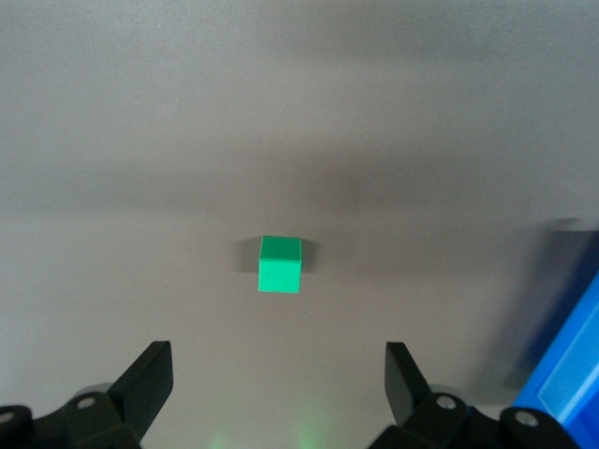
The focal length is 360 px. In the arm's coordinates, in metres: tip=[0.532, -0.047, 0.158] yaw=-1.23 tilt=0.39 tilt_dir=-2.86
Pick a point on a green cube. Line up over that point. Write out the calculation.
Green cube: pixel (279, 267)
Spot straight below the gripper: (293, 217)
Offset right in the picture ≈ -0.011 m
Offset up in the picture ≈ -0.027 m
Picture right, in the arm's axes = (cos(yaw), sin(yaw)) = (cos(-1.23), sin(-1.23)) = (0.334, -0.942)
Picture up, in the arm's axes = (-sin(yaw), cos(yaw)) = (0.942, 0.334)
Move = offset right · picture right + offset up · picture up = -0.011 · (0.334, -0.942) + (-0.027) · (0.942, 0.334) = (-0.029, 0.001) m
New position = tip + move = (0.532, -0.047) + (-0.029, 0.001) = (0.503, -0.046) m
Distance to move = √((-0.029)² + 0.001²) = 0.029 m
Lined up before moving (within 0.02 m)? 0.029 ≥ 0.02, so no
